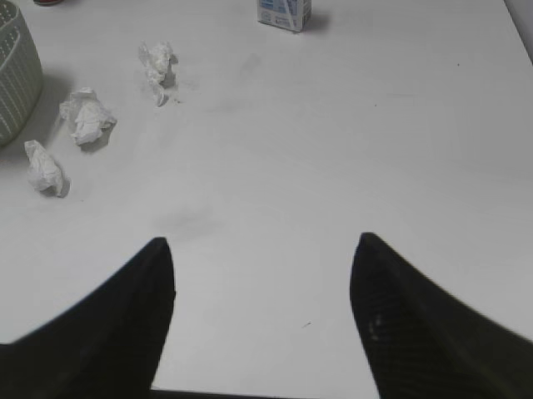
1. The white tissue-paper wad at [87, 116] would linger in the frame longest under a pan in which direction, right or left?
left
2. If the right half of the photo were blacked out, could you still see the part of the basket at [21, 71]?
yes
3. Poking the basket at [21, 71] so it moves away from the image's vertical centre line: right or left side?
right
